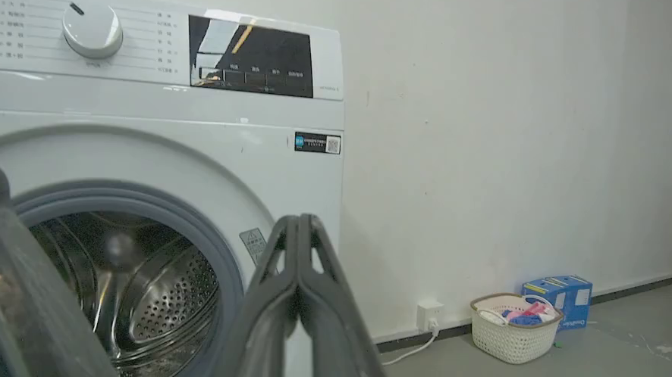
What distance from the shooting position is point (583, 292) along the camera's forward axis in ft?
4.905

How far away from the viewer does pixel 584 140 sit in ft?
5.068

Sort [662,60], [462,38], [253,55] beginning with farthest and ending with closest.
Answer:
1. [662,60]
2. [462,38]
3. [253,55]

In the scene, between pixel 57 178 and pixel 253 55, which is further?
pixel 253 55

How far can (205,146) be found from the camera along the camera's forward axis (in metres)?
0.415

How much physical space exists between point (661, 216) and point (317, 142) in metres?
2.166

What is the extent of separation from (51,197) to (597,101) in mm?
1817

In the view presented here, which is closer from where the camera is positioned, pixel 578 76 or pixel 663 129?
pixel 578 76

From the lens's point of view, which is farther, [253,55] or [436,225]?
[436,225]

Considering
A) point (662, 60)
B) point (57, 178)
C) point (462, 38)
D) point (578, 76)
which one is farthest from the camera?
point (662, 60)

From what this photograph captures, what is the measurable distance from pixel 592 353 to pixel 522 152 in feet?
2.545

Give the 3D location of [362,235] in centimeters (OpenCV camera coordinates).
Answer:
(7.9, 15.3, 117.5)

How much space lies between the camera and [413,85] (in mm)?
1169

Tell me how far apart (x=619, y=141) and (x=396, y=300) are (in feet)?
3.996

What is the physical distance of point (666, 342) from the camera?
1446 mm

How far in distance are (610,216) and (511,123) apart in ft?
2.551

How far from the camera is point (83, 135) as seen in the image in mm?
363

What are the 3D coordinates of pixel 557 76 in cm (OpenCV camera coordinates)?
(81.0, -41.3, 142.4)

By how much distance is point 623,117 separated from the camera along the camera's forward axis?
162.8 cm

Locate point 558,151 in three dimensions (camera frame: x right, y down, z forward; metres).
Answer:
(0.856, -0.140, 1.489)

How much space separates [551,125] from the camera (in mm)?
1451

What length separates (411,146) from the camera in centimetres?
120.1

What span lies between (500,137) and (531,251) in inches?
20.00
